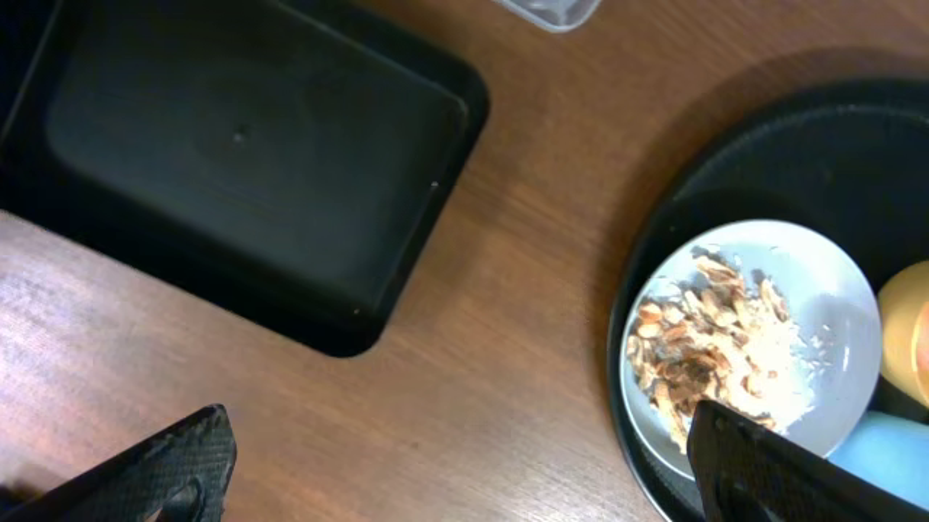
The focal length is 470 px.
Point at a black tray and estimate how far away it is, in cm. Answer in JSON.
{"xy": [240, 135], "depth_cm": 29.9}
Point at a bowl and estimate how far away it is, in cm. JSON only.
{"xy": [772, 248], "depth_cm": 32.6}
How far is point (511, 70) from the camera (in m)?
0.309
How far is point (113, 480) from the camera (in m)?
0.064
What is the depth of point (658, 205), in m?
0.319
